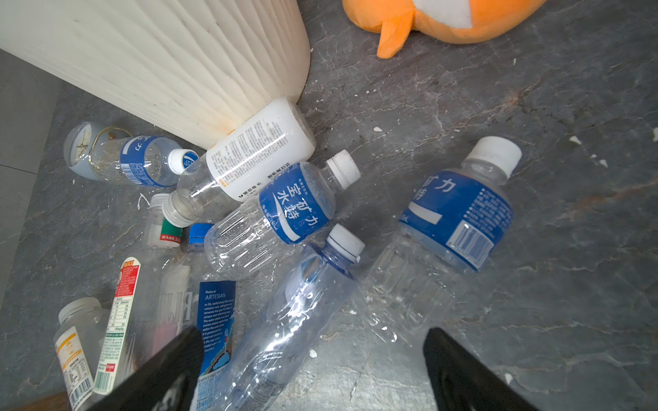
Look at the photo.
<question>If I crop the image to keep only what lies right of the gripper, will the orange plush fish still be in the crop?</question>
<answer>yes</answer>
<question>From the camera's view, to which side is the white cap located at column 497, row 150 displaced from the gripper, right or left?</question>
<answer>right</answer>
